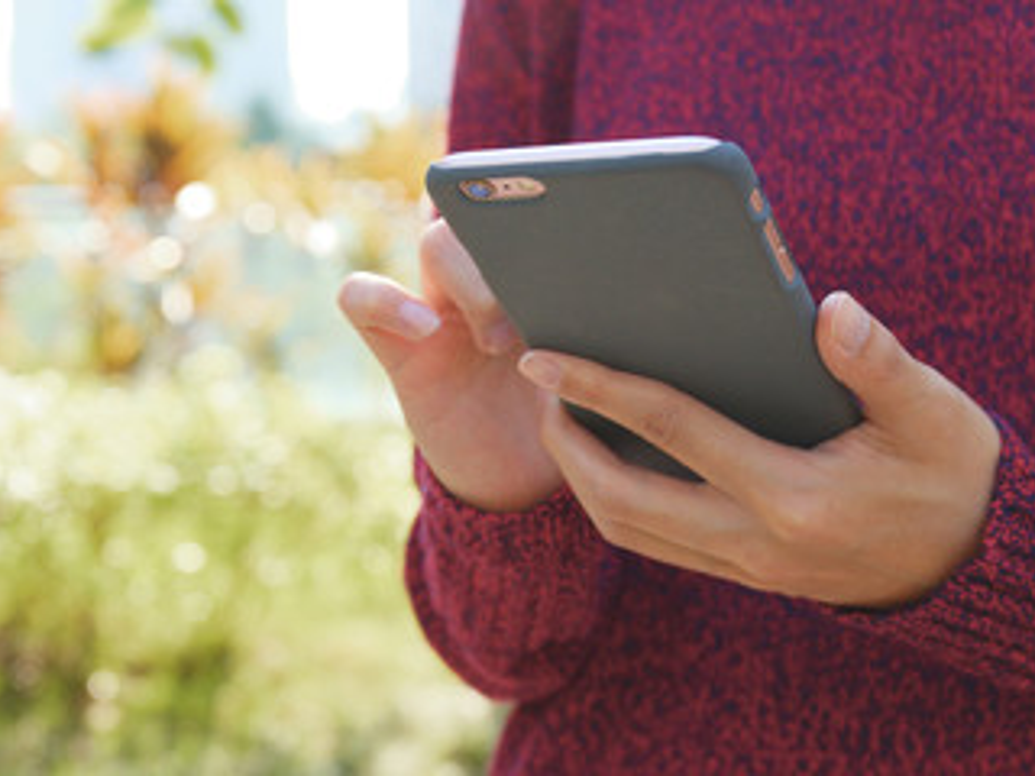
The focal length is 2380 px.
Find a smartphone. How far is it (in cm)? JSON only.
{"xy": [651, 276], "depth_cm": 57.6}
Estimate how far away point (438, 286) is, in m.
0.644
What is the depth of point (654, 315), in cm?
58.7
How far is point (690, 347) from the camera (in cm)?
59.0
